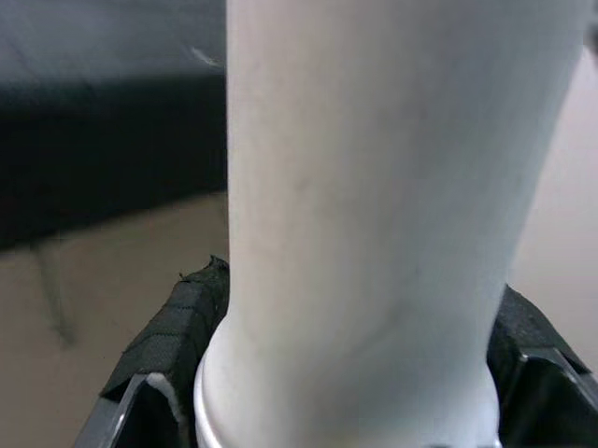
**Roughly how much farther back than the spot at 232,384 is the spot at 191,17?**
19.9 cm.

**The spot at 170,338 is further than the spot at 444,50 by how much?**
by 2.2 cm

**Tell me the distance between the spot at 232,384 and the spot at 170,338.**
Close to 1.4 cm.

**Estimate the real-world distance between the spot at 444,50 and the spot at 191,17.**
26.5 cm

**Report the point-to-point distance between the spot at 526,343 and the spot at 504,343.**
It's about 0.3 cm.

**Give me the depth of the spot at 526,343.**
6.4 cm, roughly.

**What depth would a depth sensor at the camera report for the spot at 437,194?**
It's about 5.1 cm away.

